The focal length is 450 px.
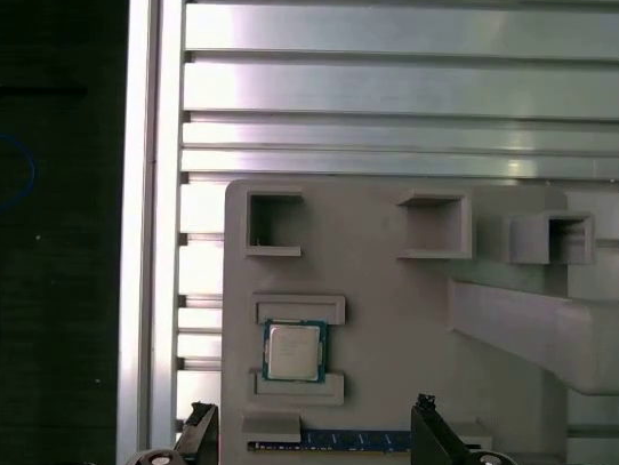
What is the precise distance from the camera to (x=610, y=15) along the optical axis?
12.12 inches

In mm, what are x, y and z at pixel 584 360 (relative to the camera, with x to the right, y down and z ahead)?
(89, 41, 148)

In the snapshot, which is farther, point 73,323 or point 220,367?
point 73,323

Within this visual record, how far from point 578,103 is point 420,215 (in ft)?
0.429

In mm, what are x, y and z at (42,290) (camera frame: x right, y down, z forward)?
(-681, 149, 1114)

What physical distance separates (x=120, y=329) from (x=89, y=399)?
100.0 cm

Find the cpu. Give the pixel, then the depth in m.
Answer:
(295, 350), 0.266 m

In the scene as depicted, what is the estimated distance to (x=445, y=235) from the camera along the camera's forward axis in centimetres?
26.6

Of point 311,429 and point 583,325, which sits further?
point 311,429

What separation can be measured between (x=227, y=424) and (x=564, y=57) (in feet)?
1.053

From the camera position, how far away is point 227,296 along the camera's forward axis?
11.02 inches

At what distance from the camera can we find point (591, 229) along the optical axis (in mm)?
253

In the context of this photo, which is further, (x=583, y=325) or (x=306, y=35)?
(x=306, y=35)

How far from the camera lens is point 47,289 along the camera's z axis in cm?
111.5

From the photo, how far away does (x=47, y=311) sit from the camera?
3.645 feet

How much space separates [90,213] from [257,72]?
3.243ft

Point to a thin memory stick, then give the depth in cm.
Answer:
[358, 442], 26.5 cm

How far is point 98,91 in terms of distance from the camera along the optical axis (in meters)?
1.147

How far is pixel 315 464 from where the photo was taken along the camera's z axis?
27.8 cm
